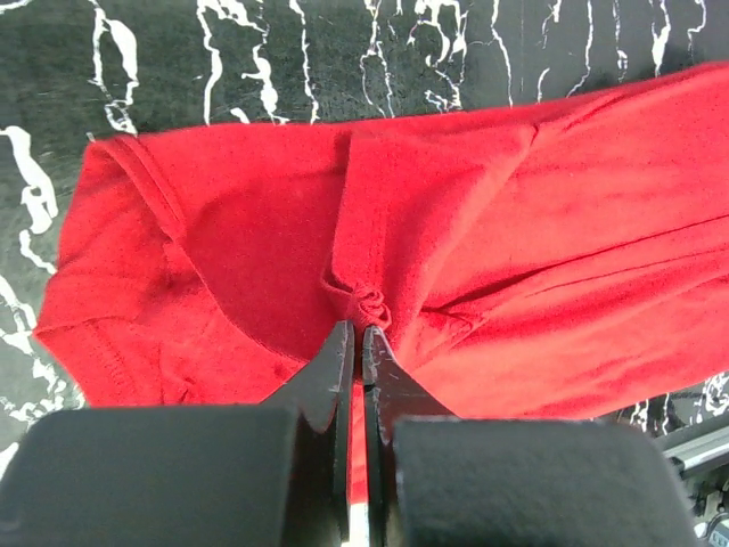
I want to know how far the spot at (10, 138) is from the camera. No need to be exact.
22 cm
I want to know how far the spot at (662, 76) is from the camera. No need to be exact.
33 cm
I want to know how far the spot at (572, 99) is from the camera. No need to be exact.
30 cm
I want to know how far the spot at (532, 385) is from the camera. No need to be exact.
36 cm
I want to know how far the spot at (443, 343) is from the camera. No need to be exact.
31 cm
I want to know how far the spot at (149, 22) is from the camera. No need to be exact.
23 cm
